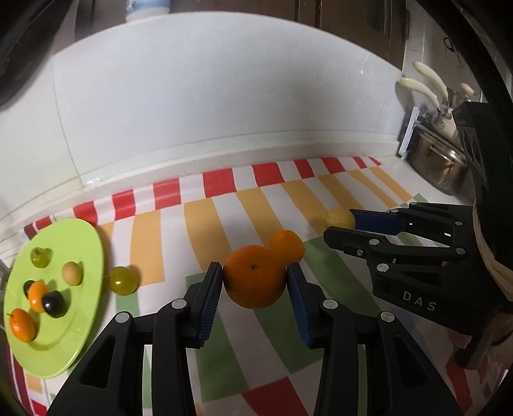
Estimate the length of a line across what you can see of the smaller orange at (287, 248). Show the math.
Actual size ≈ 3.4 cm
Edge pixels: (275, 233), (299, 261)
Size in the image = √((299 − 275)² + (261 − 233)²) = 37 px
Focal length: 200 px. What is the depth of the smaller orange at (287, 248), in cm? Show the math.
Depth = focal length × actual size ÷ size in the image = 200 × 3.4 ÷ 37 = 18.4 cm
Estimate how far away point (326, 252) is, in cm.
20.3
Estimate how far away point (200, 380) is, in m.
0.106
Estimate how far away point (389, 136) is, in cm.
40.9
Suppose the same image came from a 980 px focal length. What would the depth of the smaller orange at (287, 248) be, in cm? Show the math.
Depth = focal length × actual size ÷ size in the image = 980 × 3.4 ÷ 37 = 90.1 cm
